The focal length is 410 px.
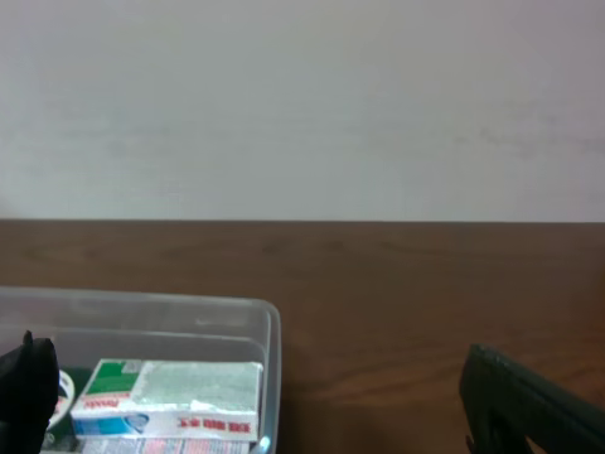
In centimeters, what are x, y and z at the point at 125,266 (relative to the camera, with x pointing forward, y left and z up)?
(50.0, 22.6, -5.1)

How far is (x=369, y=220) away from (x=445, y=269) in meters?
0.154

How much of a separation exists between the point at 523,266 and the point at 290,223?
1.043 feet

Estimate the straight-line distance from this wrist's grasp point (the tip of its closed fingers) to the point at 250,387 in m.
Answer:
0.185

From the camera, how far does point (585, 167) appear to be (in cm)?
64.2

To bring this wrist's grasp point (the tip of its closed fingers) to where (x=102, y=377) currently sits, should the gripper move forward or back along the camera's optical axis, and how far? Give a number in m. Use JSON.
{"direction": "forward", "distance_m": 0.173}

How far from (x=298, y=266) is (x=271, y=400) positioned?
0.960 ft

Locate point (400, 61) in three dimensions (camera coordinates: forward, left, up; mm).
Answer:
(556, -128, 220)

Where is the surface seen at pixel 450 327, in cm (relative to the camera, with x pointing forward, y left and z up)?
(43.5, -15.0, -10.2)

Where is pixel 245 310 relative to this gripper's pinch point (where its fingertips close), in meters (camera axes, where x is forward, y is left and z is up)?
(0.197, 0.031, -0.026)

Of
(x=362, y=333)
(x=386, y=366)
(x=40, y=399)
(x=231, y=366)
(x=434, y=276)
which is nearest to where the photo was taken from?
(x=40, y=399)

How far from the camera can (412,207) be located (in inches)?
25.60

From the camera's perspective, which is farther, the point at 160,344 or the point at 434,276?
the point at 434,276

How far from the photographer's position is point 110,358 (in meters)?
0.306

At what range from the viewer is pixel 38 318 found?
294 mm

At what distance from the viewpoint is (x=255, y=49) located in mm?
533

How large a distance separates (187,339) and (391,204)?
42.8cm

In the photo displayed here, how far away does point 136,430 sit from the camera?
245 millimetres

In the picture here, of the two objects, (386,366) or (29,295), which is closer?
(29,295)

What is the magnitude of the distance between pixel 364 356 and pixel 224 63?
40.4 centimetres

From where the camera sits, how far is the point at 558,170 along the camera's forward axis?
64.2 centimetres

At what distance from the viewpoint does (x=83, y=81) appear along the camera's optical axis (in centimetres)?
53.1

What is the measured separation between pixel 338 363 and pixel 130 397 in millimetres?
191

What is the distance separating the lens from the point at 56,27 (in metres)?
0.499

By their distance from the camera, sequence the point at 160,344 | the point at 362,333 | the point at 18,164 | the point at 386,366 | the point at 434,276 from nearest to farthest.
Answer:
the point at 160,344 → the point at 386,366 → the point at 362,333 → the point at 434,276 → the point at 18,164

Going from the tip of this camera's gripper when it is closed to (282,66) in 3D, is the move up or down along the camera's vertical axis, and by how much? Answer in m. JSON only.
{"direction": "up", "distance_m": 0.250}

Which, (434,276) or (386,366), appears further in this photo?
(434,276)
